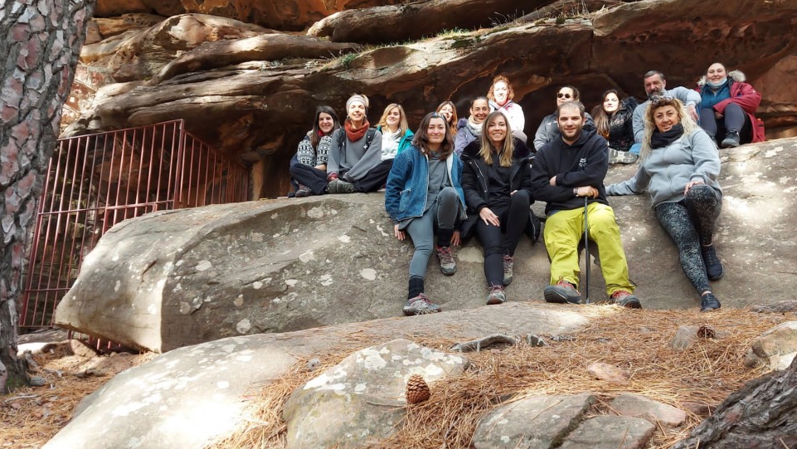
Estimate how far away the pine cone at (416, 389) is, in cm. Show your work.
Endpoints: (415, 374), (415, 404)
True size ≈ 12.4 cm
Apparent size = 404 - 374 = 30 px
Focal length ≈ 630 px
Distance from the camera = focal length * true size / apparent size = 630 * 12.4 / 30 = 260.4 cm
